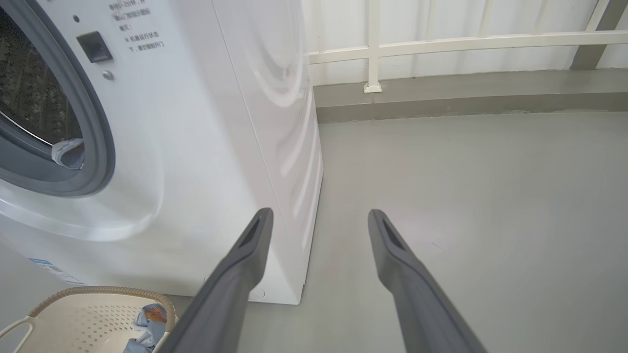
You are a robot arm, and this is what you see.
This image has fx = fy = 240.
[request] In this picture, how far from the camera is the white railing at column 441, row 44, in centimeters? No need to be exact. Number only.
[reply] 82
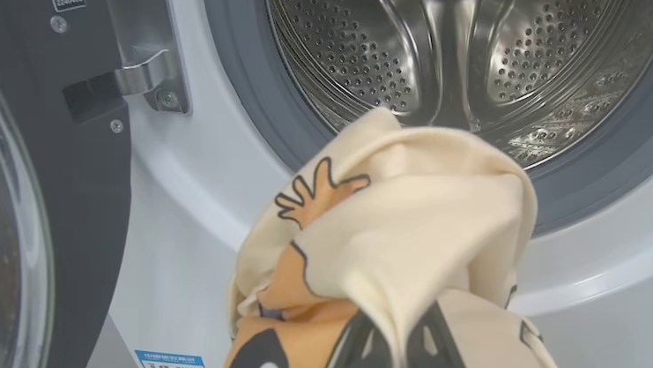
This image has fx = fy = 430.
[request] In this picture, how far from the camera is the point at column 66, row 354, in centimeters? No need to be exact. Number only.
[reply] 24
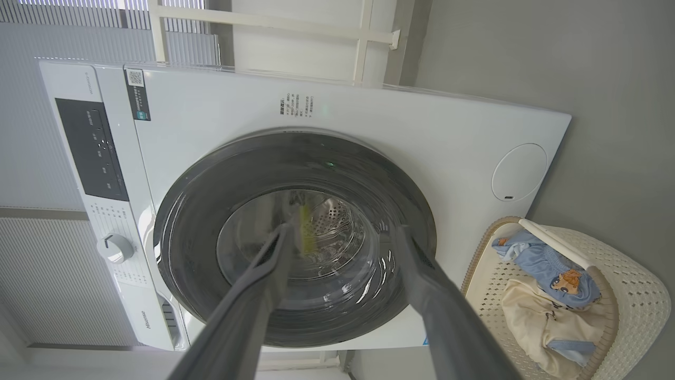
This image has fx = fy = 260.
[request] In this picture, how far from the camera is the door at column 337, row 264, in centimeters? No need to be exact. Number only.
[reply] 50
